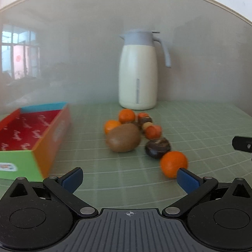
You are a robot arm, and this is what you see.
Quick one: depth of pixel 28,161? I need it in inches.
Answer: roughly 6.1 inches
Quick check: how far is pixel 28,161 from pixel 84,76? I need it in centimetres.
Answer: roughly 43.0 centimetres
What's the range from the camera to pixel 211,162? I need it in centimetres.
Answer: roughly 22.0 centimetres
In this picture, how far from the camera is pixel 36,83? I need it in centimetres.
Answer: roughly 49.4 centimetres
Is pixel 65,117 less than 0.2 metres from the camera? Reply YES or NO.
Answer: NO
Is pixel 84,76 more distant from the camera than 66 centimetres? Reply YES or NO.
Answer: NO
